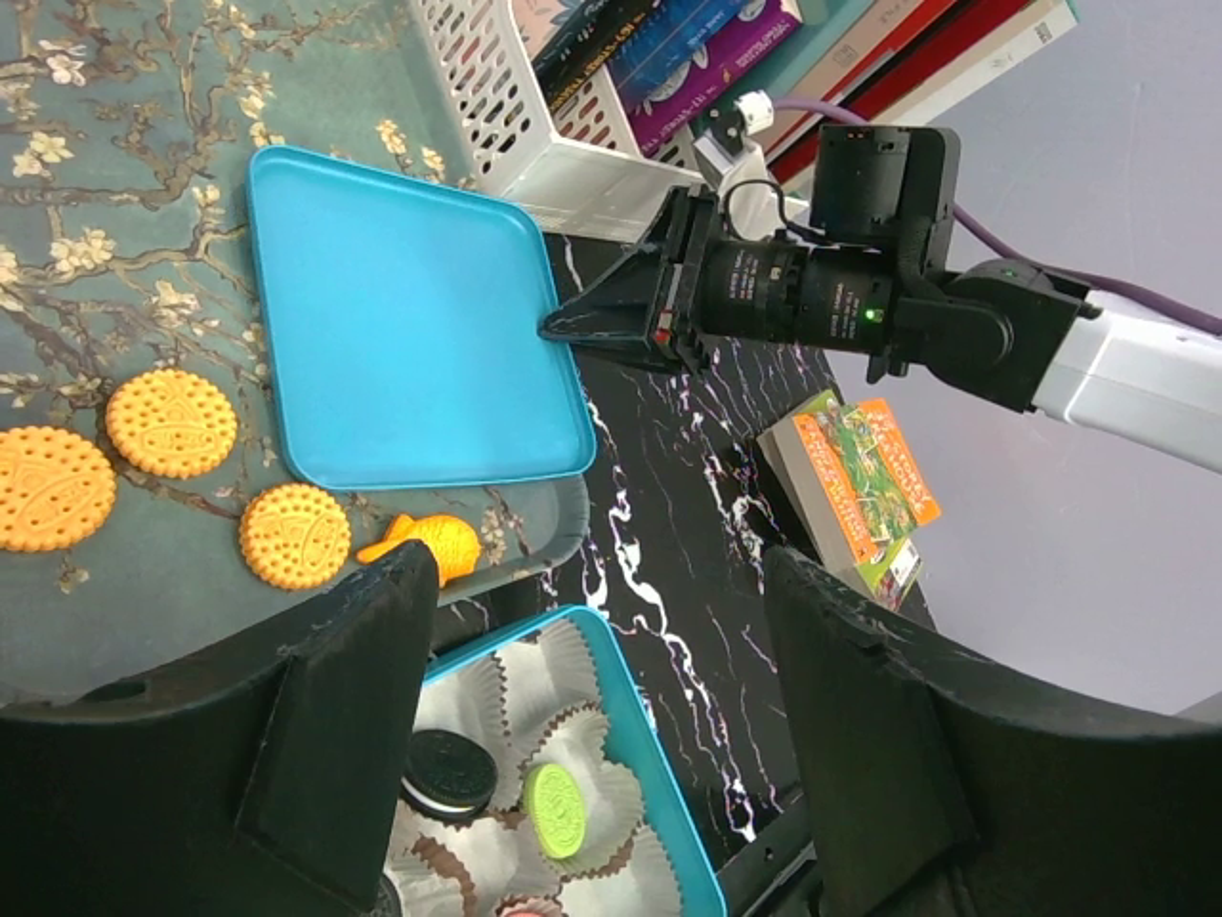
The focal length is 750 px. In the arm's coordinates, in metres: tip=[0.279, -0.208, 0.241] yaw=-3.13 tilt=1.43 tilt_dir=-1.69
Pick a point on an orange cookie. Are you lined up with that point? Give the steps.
Orange cookie: pixel (58, 478)
Going straight down, the gripper lands at: (236, 715)
Gap right in the picture ≈ -0.085 m
Gap up in the picture ≈ 0.072 m
Picture right, in the arm's axes = (cos(yaw), sin(yaw)) = (cos(-3.13), sin(-3.13)) = (-1.000, -0.012)
Picture up, in the arm's axes = (-sin(yaw), cos(yaw)) = (0.012, -1.000)
Move = gap right · picture right + gap up · picture up = -0.085 · (-1.000, -0.012) + 0.072 · (0.012, -1.000) = (0.086, -0.071) m
New position = tip + move = (0.279, -0.208) + (0.086, -0.071) = (0.365, -0.279) m
Distance to move = √(0.086² + (-0.071)²) = 0.112 m
Lined up (within 0.02 m)? 0.112 ≥ 0.02, so no
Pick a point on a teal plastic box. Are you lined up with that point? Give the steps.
Teal plastic box: pixel (634, 746)
Going straight down, the gripper lands at: (236, 715)
Gap right in the picture ≈ 0.188 m
Gap up in the picture ≈ 0.007 m (as if seen from straight overhead; perspective puts the point's pixel below the landing spot)
Picture right, in the arm's axes = (cos(yaw), sin(yaw)) = (cos(-3.13), sin(-3.13)) = (-1.000, -0.012)
Picture up, in the arm's axes = (-sin(yaw), cos(yaw)) = (0.012, -1.000)
Move = gap right · picture right + gap up · picture up = 0.188 · (-1.000, -0.012) + 0.007 · (0.012, -1.000) = (-0.188, -0.009) m
New position = tip + move = (0.279, -0.208) + (-0.188, -0.009) = (0.091, -0.217) m
Distance to move = √((-0.188)² + (-0.009)²) = 0.188 m
Lined up (within 0.02 m)? 0.188 ≥ 0.02, so no
